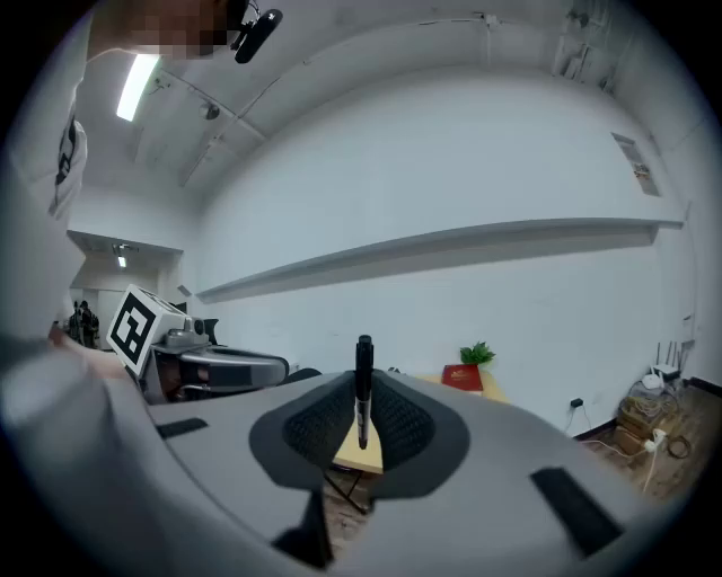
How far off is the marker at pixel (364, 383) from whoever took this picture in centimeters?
10.9 cm
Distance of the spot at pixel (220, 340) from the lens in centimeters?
180.1 cm
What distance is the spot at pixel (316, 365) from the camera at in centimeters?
119.3 cm
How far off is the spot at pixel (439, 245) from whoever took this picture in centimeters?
91.7 cm
